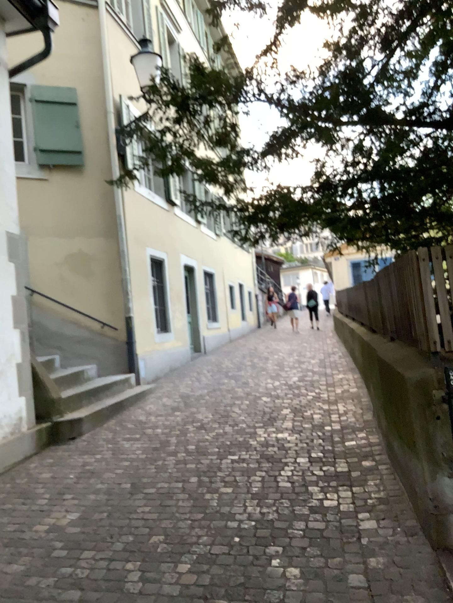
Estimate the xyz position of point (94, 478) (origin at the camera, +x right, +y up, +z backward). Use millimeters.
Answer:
(-1032, -1445, -3982)

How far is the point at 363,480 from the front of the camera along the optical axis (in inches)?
139

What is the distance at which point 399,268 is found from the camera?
2.98m

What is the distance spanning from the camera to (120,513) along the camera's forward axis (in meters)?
3.35

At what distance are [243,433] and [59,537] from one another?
2175 millimetres

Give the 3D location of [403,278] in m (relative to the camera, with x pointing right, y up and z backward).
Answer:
(1.05, 0.10, -2.99)

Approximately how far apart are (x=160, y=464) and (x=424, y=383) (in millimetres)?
2393

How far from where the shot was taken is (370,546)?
8.84 ft

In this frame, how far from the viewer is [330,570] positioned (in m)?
2.54

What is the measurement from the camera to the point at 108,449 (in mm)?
4621

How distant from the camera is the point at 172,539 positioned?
2.95m

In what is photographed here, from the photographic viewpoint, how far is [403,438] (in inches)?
114

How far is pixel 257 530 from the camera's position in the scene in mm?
2998

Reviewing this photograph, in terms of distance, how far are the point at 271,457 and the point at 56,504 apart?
1.70 m

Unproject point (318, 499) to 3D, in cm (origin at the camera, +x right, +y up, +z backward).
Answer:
(61, -135, -333)
